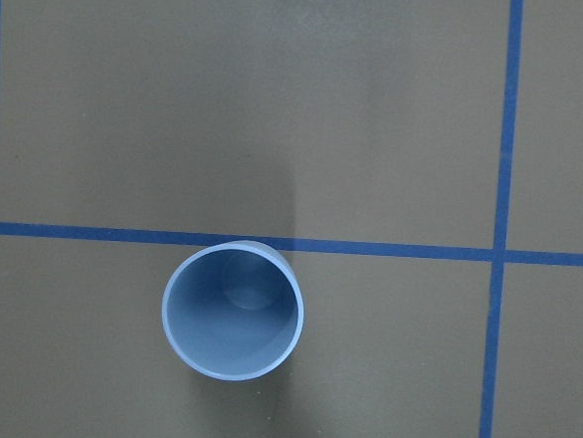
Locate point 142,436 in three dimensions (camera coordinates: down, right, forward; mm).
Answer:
(177, -121, 375)

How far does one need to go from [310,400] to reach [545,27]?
0.34m

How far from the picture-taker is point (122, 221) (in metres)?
0.36

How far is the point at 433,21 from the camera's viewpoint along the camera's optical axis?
0.34 metres

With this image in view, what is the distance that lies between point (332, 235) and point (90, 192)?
193mm

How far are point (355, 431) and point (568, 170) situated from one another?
0.869ft

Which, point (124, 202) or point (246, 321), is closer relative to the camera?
point (246, 321)

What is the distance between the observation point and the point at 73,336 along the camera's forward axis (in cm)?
37.1

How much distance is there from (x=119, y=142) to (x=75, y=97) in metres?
0.05

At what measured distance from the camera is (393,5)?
346 millimetres

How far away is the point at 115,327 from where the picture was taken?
1.212 feet

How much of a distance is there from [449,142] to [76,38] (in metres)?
0.30

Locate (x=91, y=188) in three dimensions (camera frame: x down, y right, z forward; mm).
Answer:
(-24, -157, 363)

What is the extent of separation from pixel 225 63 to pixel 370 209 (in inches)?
6.22

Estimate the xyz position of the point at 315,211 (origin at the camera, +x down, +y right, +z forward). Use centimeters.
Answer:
(-0.6, 1.9, 35.8)

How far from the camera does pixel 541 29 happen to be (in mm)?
343

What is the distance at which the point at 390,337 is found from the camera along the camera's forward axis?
1.189 ft

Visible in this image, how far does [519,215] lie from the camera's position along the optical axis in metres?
0.35

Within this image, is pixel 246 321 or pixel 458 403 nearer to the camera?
pixel 246 321

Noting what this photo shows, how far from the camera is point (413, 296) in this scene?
0.36 metres
